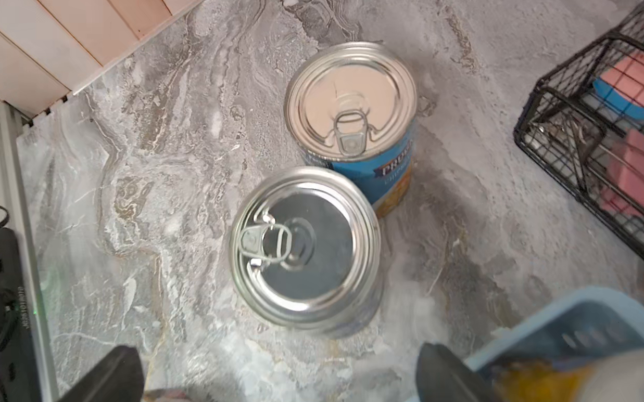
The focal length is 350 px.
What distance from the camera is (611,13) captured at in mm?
335

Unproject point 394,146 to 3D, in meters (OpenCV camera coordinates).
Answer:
(0.041, -0.031, 0.210)

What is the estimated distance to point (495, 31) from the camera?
35.0cm

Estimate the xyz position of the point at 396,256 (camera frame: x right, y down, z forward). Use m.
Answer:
(0.057, 0.040, 0.294)

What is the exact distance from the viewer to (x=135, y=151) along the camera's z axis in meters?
0.38

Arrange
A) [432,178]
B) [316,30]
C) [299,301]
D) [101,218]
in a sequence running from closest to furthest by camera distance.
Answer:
[299,301]
[432,178]
[101,218]
[316,30]

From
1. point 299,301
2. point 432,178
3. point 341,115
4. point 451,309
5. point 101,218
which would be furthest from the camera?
point 101,218

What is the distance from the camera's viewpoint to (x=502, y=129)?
1.035 ft

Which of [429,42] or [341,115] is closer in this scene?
[341,115]

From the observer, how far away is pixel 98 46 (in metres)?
0.46

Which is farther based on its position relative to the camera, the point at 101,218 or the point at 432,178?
the point at 101,218

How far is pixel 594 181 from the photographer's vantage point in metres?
0.29

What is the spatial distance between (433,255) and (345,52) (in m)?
0.16

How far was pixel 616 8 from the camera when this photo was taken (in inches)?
13.21

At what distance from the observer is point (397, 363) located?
10.63 inches

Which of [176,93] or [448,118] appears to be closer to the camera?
[448,118]

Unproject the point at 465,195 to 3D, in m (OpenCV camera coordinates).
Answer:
(0.115, -0.006, 0.302)

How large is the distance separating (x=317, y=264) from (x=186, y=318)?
174mm

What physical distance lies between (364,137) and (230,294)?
180mm

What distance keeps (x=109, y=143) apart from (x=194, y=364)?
0.865 feet

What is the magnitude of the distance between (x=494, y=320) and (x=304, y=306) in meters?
0.16

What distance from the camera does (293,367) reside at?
0.28 meters

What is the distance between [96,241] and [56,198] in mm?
90
